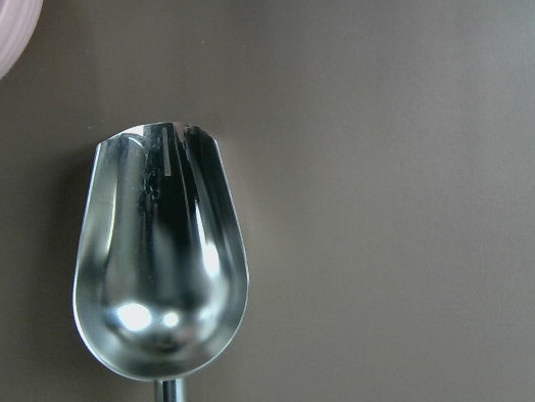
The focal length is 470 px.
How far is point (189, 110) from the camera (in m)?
0.30
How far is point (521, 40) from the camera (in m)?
0.33
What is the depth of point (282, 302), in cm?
31.6
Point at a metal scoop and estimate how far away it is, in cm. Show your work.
Location: (159, 292)
Edges: (148, 379), (182, 124)
Size in the image = sqrt((182 - 148)^2 + (379 - 124)^2) = 257 px
Actual size: about 15.1 cm
Distance = focal length * actual size / size in the image = 470 * 15.1 / 257 = 27.6 cm
